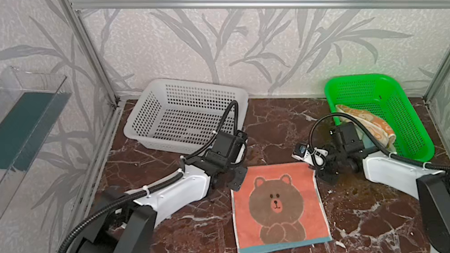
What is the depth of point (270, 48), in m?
1.13
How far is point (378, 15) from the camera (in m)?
1.03
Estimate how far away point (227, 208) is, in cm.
96.0
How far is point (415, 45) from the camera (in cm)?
111.5
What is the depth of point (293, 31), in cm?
107.6
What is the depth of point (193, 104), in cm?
118.7
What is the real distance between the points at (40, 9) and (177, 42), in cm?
38.2
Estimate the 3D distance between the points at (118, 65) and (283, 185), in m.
0.71
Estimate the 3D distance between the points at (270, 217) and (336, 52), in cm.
60.3
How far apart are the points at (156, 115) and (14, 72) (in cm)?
45.0
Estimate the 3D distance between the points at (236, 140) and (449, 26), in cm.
80.7
